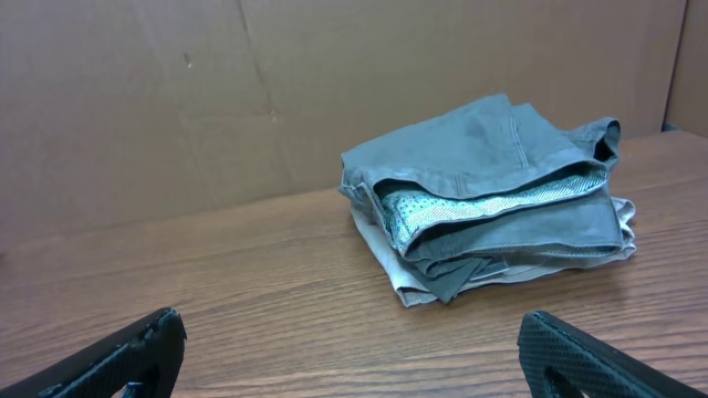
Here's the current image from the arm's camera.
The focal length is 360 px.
### What's farther from the viewpoint: the spot at pixel (x=469, y=192) or the spot at pixel (x=301, y=53)? Reply in plain English.
Seen from the camera, of the spot at pixel (x=469, y=192) and the spot at pixel (x=301, y=53) the further one is the spot at pixel (x=301, y=53).

### What distance separates the spot at pixel (x=297, y=119) from the camera? A rough figure will do. Reply in plain English.
By my estimate, the spot at pixel (x=297, y=119) is 593 millimetres from the camera.

### Estimate how far the spot at pixel (x=186, y=144) lies from the spot at pixel (x=301, y=53) in the physical scene. A rough figure will do. Reply in plain English.
Measured in 3D, the distance from the spot at pixel (x=301, y=53) to the spot at pixel (x=186, y=144) is 245 millimetres.

### The spot at pixel (x=181, y=286) — depth? A rough figure will do. Reply in plain English.
Measured from the camera, the spot at pixel (x=181, y=286) is 446 millimetres away.

